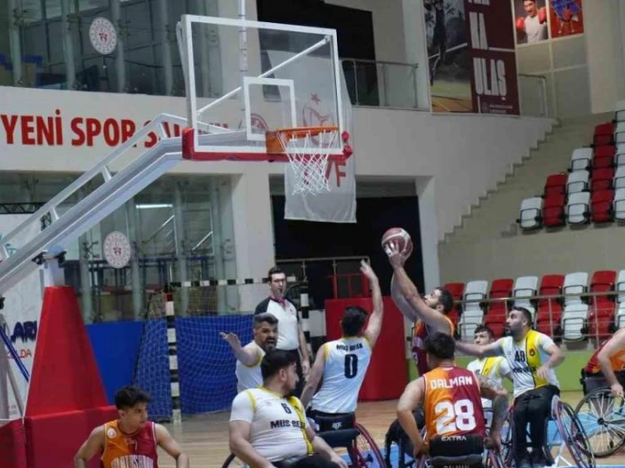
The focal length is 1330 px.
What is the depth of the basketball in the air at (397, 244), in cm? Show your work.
Endpoints: (380, 243), (413, 243)
Physical span ≈ 19.1 cm
Span in the image = 413 − 380 = 33 px
Distance from the camera = focal length × physical span / span in the image = 1330 × 19.1 / 33 = 769.8 cm
